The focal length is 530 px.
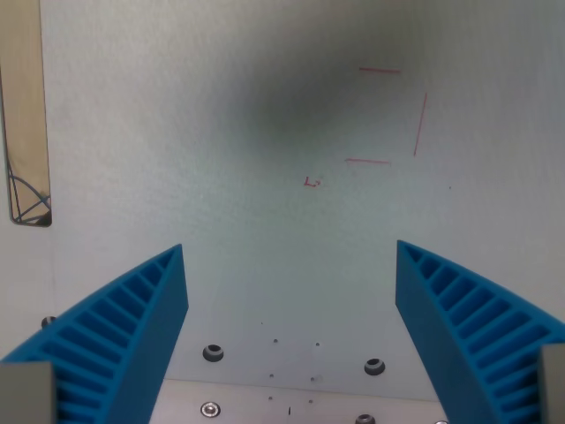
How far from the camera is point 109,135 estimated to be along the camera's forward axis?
387mm

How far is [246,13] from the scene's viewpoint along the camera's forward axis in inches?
13.94

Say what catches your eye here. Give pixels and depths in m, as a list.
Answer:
- wooden strip [25,106]: 0.379 m
- metal plate [291,402]: 0.491 m
- pale white tabletop [265,265]: 0.433 m

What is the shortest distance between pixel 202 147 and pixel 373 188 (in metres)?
0.132

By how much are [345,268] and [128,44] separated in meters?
0.231

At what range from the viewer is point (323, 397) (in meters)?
0.489

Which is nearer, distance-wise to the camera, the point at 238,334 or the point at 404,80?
the point at 404,80

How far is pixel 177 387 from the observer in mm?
483

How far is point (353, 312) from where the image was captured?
1.484ft

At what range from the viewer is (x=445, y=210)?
0.414 meters

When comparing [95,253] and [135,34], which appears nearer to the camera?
[135,34]

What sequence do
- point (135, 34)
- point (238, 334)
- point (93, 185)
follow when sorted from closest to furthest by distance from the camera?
point (135, 34) < point (93, 185) < point (238, 334)

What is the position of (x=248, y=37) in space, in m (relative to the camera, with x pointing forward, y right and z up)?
(0.360, -0.024, 0.125)

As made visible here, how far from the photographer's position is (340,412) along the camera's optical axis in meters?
0.495

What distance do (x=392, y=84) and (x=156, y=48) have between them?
6.40 inches

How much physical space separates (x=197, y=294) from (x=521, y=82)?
0.956ft

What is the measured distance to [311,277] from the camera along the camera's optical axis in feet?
1.437

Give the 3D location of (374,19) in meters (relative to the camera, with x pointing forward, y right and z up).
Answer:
(0.356, 0.060, 0.135)
